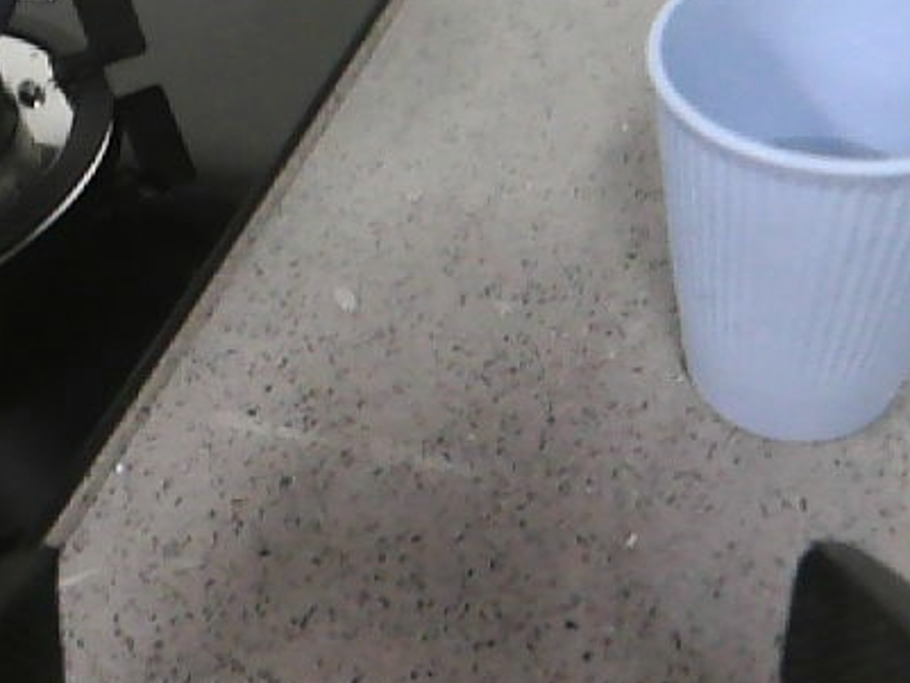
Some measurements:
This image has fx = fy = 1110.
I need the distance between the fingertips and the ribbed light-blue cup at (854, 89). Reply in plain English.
That's about 8.3 inches.
